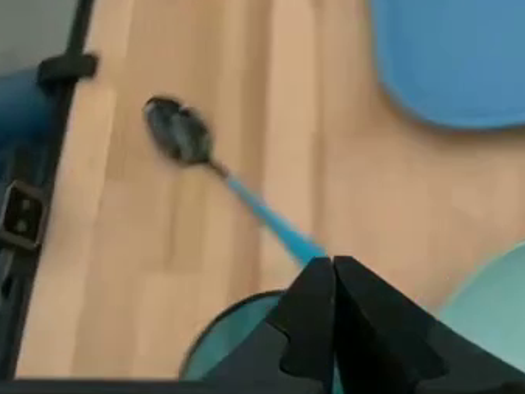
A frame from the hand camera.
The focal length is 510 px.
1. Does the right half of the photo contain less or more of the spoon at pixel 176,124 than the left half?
Less.
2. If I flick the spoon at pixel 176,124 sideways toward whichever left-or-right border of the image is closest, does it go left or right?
Left.
